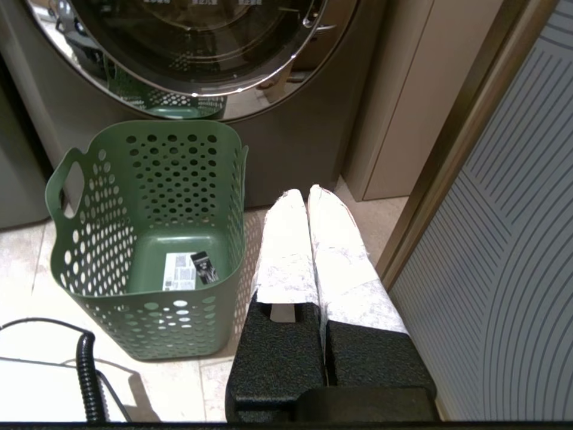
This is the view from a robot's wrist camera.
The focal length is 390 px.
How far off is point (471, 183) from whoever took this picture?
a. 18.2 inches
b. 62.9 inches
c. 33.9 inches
a
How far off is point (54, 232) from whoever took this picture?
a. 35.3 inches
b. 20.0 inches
a
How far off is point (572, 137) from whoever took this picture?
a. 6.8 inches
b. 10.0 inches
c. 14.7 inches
c
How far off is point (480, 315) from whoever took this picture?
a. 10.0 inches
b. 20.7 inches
b
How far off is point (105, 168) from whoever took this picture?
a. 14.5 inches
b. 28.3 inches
b
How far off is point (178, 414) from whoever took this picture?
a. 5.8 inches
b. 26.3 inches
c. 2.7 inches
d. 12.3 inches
b
